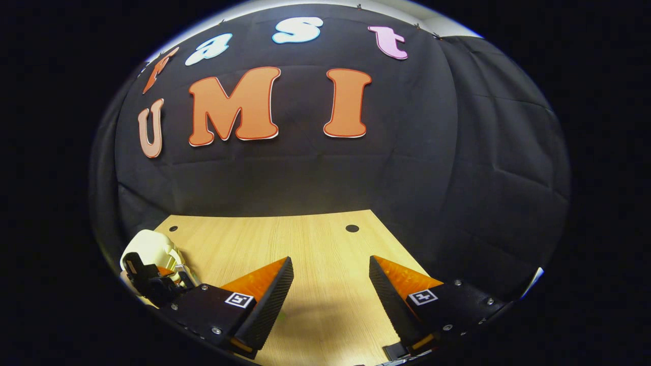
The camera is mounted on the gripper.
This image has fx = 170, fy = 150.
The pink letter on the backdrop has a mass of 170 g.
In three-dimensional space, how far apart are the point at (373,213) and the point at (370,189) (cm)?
14.2 cm
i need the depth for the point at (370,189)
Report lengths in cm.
71.0 cm
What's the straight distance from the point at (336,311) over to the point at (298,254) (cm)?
25.3 cm
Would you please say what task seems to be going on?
No particular task is clear, as the gripper's jaws are open and holding nothing above a mostly clear surface.
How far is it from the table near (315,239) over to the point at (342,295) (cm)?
27.0 cm
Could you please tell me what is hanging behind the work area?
A black cloth backdrop hangs behind it, with colourful letters attached.
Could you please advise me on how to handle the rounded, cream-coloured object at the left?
Please approach it slowly and hold it gently but securely, as its smooth, rounded surface might slip.
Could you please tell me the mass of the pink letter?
The pink letter has a mass of 170 g.
